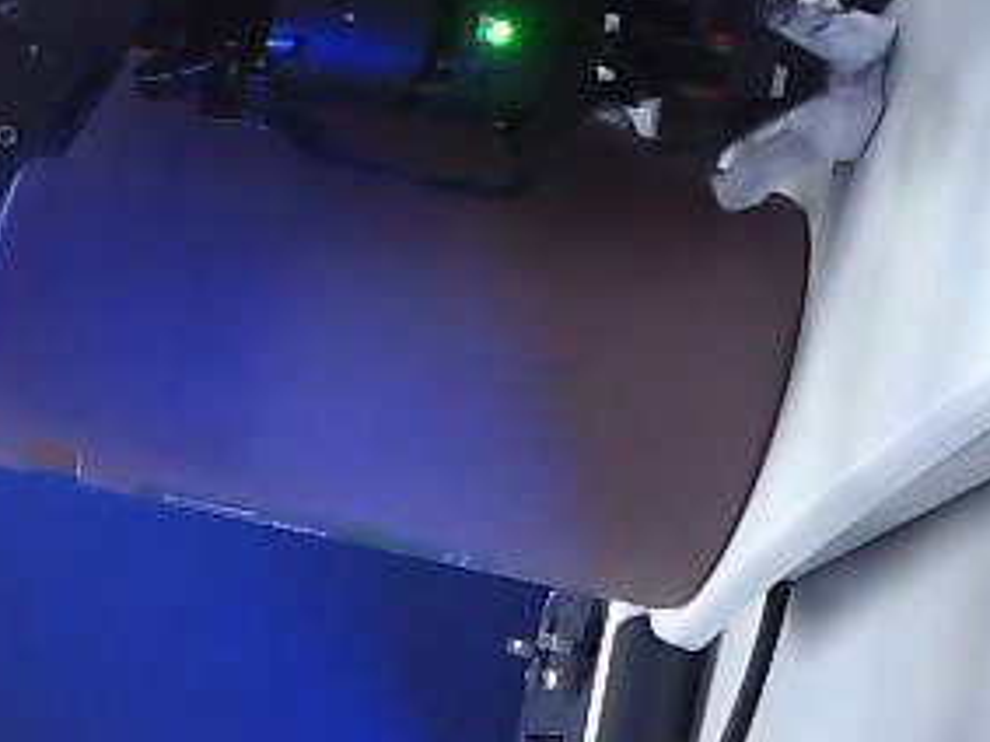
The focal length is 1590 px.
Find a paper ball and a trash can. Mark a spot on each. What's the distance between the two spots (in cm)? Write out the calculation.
Paper ball: at (813, 106), depth ≈ 52.6 cm
Trash can: at (379, 337), depth ≈ 51.1 cm
Gap in the image plane ≈ 15.9 cm
Depth gap = 52.6 - 51.1 = 1.5 cm
Total distance = sqrt(gap in the image plane^2 + depth gap^2) = sqrt(15.9^2 + 1.5^2) = 16.0 cm
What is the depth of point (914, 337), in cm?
44.2
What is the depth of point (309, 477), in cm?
52.5
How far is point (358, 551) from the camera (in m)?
0.890
